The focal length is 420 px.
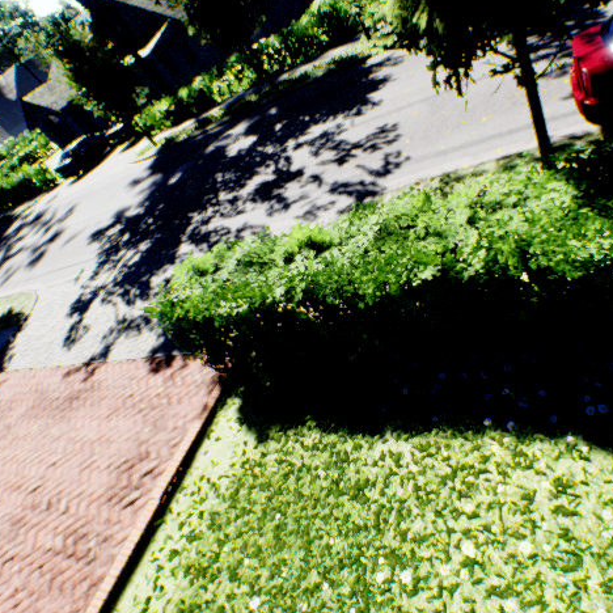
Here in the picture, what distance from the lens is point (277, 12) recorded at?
2648 centimetres

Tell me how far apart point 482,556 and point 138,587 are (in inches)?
152

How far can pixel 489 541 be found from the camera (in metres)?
3.41

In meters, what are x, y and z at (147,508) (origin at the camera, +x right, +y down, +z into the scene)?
(-1.98, 2.54, 5.75)

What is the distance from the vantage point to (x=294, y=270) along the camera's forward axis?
523cm

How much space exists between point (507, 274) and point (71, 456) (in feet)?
24.7

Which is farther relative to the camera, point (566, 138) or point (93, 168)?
point (93, 168)

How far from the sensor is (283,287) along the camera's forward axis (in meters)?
4.84

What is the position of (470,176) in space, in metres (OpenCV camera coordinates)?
(2.85, -2.26, 6.85)

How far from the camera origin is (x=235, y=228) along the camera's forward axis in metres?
10.7

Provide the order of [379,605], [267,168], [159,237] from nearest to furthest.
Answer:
[379,605] < [267,168] < [159,237]

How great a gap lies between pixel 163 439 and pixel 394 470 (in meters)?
3.93

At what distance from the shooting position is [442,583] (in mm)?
3416

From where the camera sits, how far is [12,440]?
30.1 feet

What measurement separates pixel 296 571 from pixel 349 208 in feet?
20.2

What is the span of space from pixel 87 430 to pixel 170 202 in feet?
29.7

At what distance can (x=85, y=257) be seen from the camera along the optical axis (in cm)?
1573

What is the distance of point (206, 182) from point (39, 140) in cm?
4536

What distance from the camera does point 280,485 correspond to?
16.1 feet

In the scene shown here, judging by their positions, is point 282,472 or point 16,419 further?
point 16,419

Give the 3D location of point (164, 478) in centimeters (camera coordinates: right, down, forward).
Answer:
(-185, 227, 598)

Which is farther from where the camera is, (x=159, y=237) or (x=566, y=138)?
(x=159, y=237)

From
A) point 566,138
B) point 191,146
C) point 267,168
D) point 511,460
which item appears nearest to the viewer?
point 511,460
